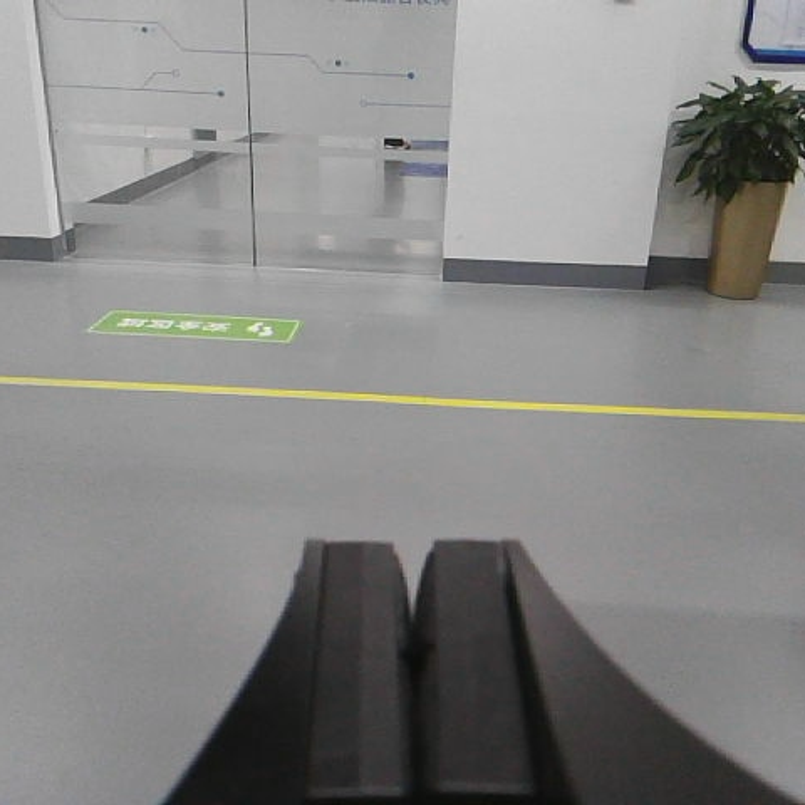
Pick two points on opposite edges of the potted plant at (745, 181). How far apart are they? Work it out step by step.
True size ≈ 95.5 cm
Edge pixels: (724, 296), (764, 79)
Size in pixels = √((764 - 724)² + (296 - 79)²) = 221 px
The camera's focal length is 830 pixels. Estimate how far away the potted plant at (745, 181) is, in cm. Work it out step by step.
Distance = focal length × true size / size in pixels = 830 × 95.5 / 221 = 358.7 cm
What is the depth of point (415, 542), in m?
1.831
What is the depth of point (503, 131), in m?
3.720
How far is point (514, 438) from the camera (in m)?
2.341
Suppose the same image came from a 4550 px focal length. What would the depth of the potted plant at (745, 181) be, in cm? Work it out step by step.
Distance = focal length × true size / size in pixels = 4550 × 95.5 / 221 = 1966.2 cm
